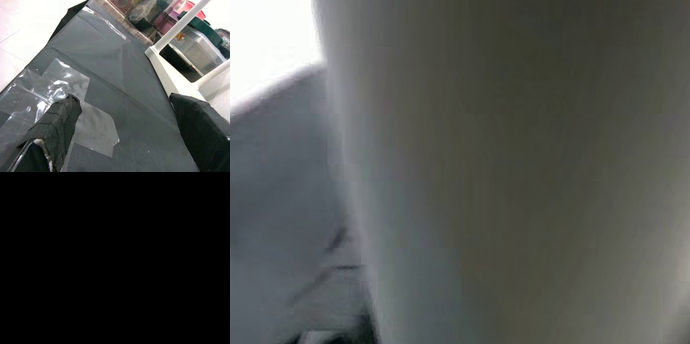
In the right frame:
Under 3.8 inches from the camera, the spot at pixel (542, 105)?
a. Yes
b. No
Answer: a
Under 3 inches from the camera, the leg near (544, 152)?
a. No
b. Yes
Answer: b
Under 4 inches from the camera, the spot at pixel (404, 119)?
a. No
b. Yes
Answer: b
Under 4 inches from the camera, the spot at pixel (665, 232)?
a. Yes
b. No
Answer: a
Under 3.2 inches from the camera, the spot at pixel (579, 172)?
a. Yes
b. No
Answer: a
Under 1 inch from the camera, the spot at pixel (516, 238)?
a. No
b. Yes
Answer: a
